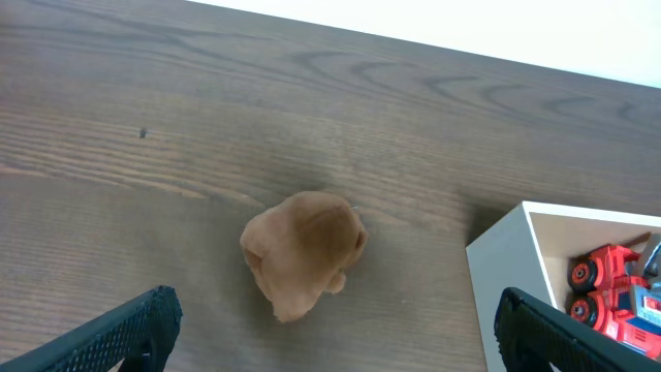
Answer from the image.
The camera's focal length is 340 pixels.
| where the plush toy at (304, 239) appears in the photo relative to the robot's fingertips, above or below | above |
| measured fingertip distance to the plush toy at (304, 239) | 163 mm |
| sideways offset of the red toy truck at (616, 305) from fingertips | right: 263 mm |
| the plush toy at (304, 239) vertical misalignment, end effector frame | down: 77 mm |
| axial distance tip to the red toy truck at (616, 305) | 157 mm |
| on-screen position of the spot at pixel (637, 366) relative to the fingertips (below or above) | below |
